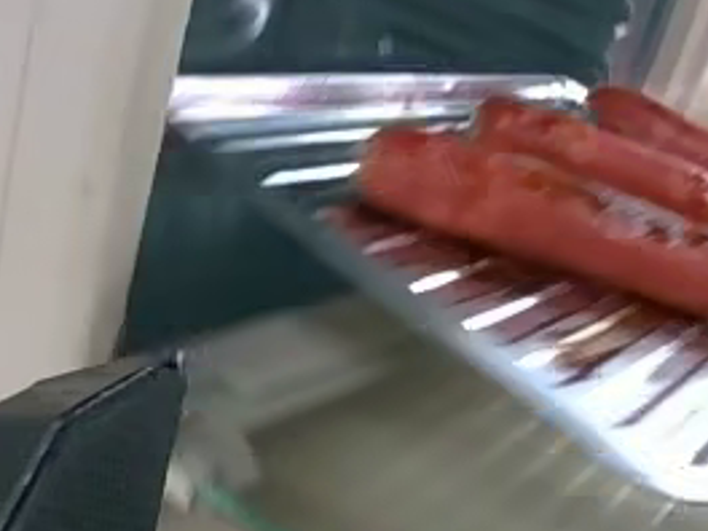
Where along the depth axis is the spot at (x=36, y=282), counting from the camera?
approx. 20.2 cm
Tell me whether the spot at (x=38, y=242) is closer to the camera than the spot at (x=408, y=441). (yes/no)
yes
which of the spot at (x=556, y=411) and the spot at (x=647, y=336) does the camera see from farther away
the spot at (x=647, y=336)
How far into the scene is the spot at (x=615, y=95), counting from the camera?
approx. 32.3 cm
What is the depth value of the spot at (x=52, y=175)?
approx. 19.4 cm
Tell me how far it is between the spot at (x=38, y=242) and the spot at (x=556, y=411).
approx. 9.8 cm
